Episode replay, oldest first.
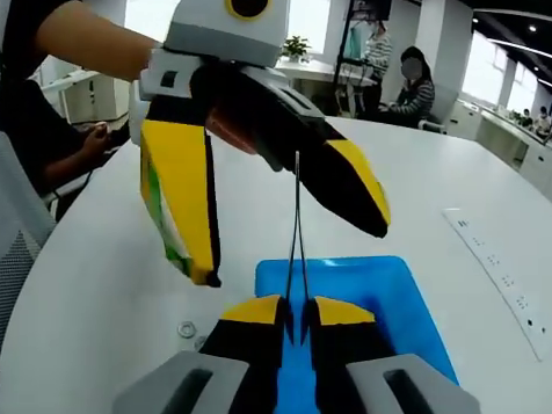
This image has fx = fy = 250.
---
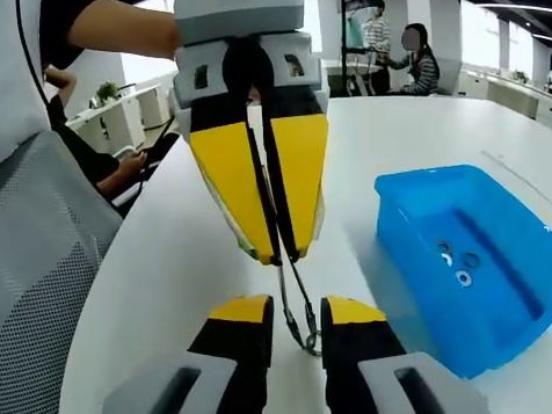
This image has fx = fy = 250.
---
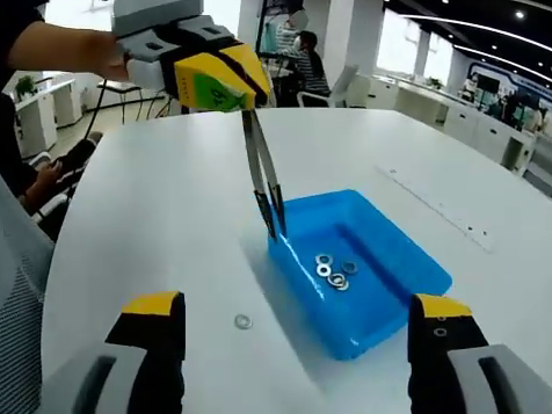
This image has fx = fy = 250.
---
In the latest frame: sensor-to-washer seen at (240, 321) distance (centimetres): 19.8
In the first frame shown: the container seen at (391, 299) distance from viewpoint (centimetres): 18.4
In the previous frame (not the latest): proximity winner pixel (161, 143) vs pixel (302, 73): pixel (302, 73)
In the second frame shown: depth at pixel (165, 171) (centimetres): 36.9
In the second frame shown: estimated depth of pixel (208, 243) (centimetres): 22.6
